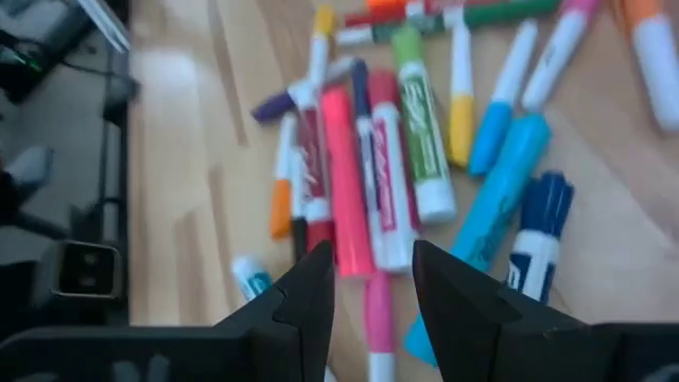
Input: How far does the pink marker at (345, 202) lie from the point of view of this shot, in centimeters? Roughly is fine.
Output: 19 centimeters
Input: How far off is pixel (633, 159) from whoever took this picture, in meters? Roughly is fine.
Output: 0.14 meters
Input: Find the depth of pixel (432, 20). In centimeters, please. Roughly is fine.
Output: 21 centimeters
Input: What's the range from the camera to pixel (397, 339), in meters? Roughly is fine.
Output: 0.17 meters
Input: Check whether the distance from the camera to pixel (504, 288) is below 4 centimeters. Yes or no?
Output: No
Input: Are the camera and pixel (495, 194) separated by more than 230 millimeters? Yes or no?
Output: No
